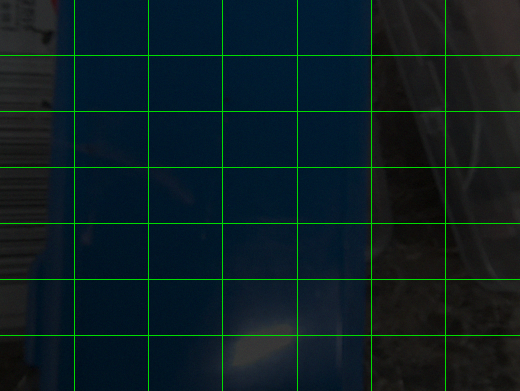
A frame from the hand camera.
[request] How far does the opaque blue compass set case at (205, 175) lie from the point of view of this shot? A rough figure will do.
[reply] About 7 cm
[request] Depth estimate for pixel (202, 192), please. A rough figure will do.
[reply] About 7 cm
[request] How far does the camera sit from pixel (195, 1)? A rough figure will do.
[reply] About 7 cm
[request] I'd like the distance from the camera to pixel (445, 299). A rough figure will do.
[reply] About 12 cm
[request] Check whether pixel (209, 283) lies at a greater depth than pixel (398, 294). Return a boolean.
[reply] False
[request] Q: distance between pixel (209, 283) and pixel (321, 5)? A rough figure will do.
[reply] About 4 cm
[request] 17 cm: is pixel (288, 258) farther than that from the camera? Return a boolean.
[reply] False
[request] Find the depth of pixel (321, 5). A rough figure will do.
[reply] About 7 cm
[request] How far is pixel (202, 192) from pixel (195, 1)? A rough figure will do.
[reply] About 3 cm
